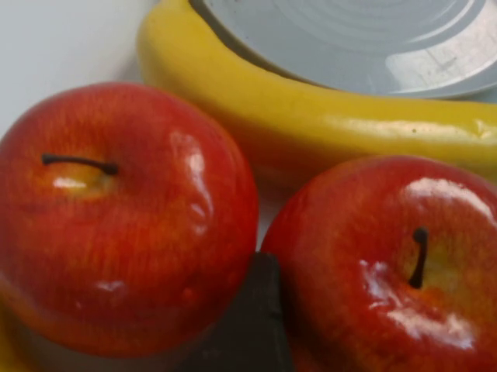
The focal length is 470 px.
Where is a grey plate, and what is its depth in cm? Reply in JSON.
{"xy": [408, 48], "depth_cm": 20.9}
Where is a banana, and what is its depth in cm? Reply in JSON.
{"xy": [296, 128], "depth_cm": 15.9}
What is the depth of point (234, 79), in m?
0.17
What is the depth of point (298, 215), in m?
0.11
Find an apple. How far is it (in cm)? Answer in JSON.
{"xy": [130, 208], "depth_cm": 11.4}
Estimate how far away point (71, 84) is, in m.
0.21
